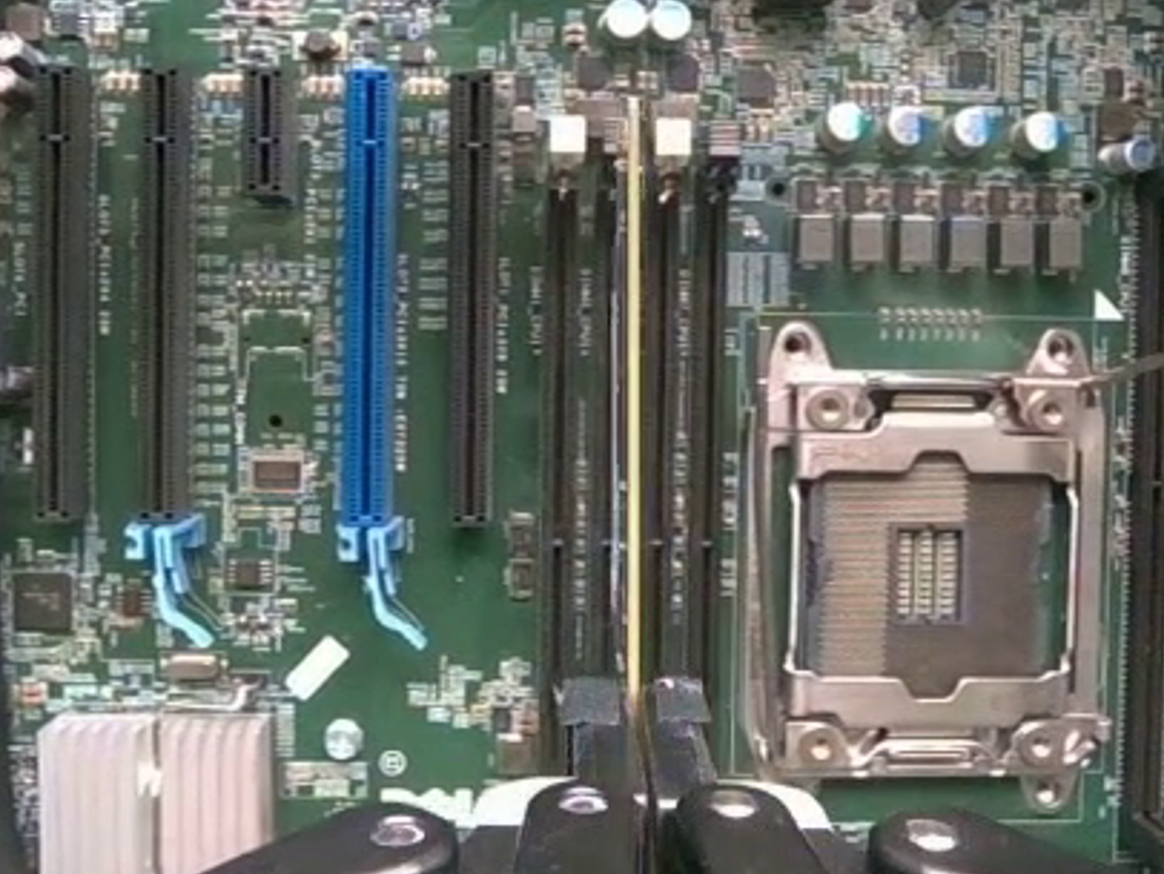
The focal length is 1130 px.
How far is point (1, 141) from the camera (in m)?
0.228
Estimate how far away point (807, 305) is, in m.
0.236
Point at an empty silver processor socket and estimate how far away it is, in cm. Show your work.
Pixel: (930, 548)
Opposite edges: (921, 774), (935, 373)
Apparent span = √((935 − 921)² + (774 − 373)²) = 401 px
True span ≈ 8.3 cm
Distance from the camera = focal length × true span ÷ apparent span = 1130 × 8.3 ÷ 401 = 23.4 cm
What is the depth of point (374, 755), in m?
0.234
